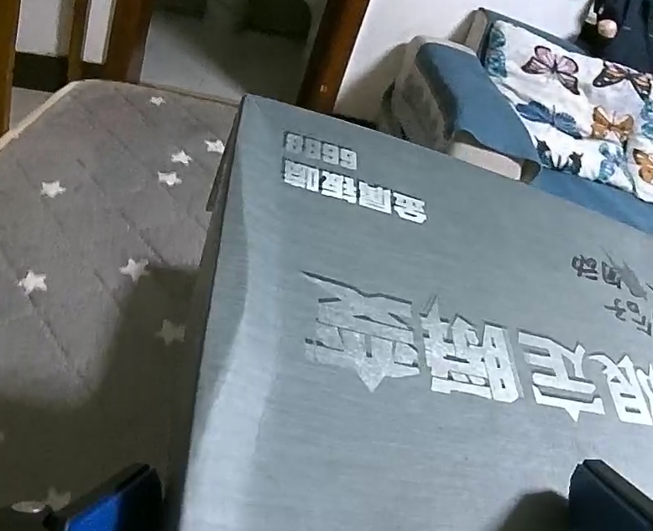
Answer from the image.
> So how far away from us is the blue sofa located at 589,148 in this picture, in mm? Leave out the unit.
1845
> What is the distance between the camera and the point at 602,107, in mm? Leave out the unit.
1849
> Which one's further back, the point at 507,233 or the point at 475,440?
point at 507,233
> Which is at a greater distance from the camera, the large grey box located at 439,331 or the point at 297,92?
point at 297,92
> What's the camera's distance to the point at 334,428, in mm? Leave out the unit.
135
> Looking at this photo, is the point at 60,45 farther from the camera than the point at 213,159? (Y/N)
Y
